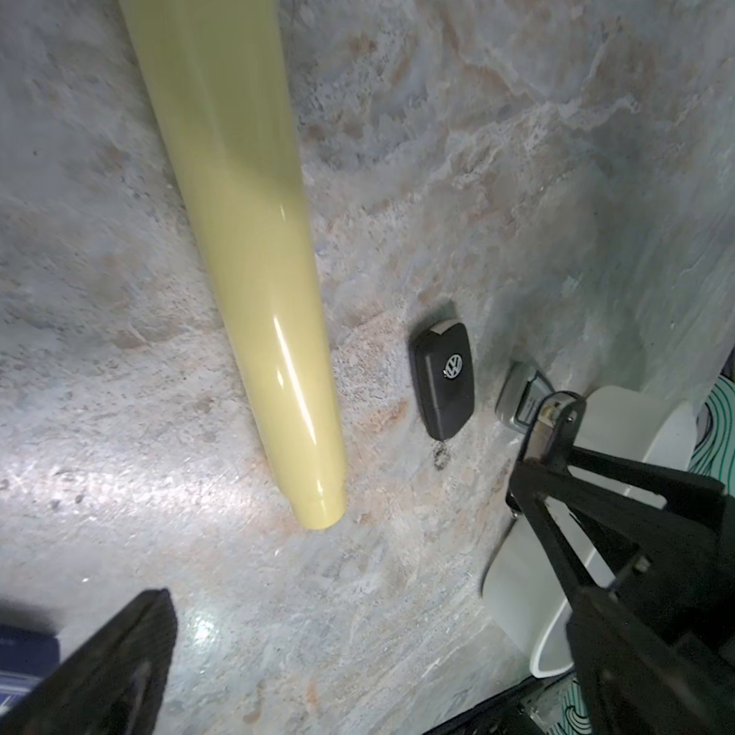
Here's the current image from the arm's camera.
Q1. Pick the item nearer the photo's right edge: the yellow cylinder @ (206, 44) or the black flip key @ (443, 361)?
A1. the black flip key

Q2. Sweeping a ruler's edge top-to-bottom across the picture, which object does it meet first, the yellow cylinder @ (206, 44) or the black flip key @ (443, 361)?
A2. the yellow cylinder

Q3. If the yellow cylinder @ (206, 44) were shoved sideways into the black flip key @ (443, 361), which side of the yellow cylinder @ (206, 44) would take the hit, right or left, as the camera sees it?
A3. right

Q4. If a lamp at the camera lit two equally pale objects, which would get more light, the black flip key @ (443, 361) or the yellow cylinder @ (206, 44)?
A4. the yellow cylinder

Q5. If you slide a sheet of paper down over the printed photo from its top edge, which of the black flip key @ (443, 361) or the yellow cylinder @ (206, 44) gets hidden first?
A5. the yellow cylinder

